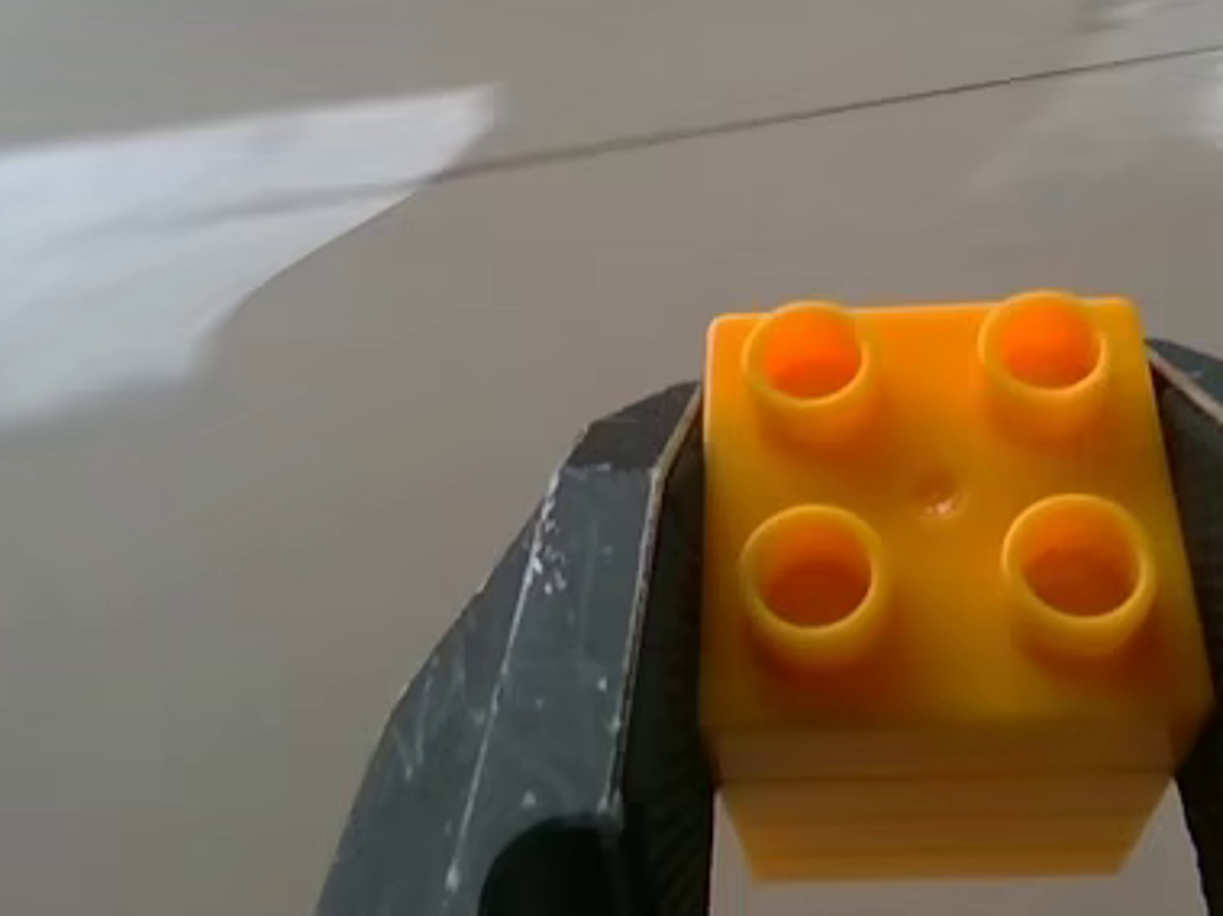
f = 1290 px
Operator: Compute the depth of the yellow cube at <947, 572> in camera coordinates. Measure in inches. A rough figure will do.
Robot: 3
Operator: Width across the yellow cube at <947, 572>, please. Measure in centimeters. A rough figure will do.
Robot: 3
